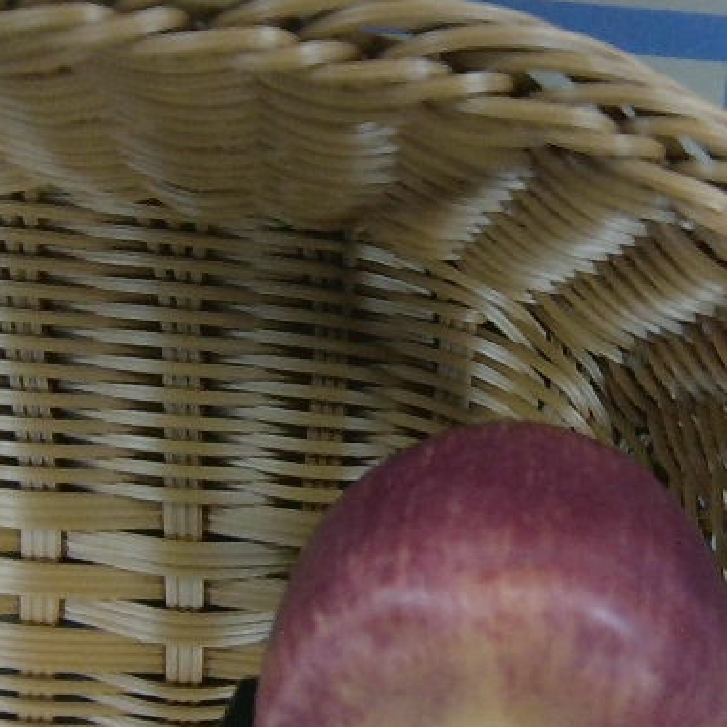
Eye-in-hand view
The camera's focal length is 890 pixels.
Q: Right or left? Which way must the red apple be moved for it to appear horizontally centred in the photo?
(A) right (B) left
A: B
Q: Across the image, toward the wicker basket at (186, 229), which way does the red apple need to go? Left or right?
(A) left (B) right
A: A
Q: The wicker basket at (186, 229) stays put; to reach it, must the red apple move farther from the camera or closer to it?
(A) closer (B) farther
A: B
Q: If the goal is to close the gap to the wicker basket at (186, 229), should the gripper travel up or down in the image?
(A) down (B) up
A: B
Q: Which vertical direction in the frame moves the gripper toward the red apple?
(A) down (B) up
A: B
